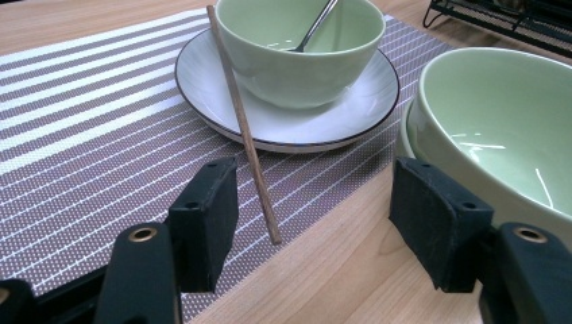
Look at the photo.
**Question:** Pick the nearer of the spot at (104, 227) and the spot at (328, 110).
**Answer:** spot at (104, 227)

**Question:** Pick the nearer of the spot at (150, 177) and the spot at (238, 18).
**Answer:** spot at (150, 177)

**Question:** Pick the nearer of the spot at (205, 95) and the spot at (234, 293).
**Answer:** spot at (234, 293)

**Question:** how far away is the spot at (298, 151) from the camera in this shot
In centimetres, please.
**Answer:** 19.1

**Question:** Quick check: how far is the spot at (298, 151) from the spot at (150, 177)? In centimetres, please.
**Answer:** 10.1

